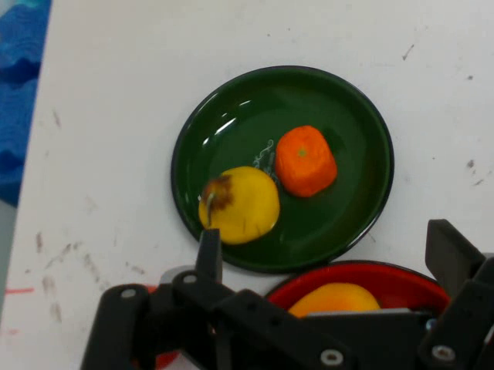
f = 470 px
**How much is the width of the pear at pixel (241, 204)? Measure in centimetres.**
Close to 7.8 centimetres.

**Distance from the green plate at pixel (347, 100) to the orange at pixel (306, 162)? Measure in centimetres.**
They're about 10.1 centimetres apart.

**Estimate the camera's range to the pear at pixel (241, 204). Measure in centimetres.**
It's 41.4 centimetres away.

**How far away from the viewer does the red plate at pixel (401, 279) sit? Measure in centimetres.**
Roughly 39.9 centimetres.

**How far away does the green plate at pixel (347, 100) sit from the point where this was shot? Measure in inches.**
The camera is 19.5 inches from the green plate at pixel (347, 100).

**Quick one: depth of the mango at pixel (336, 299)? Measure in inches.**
The camera is 15.2 inches from the mango at pixel (336, 299).

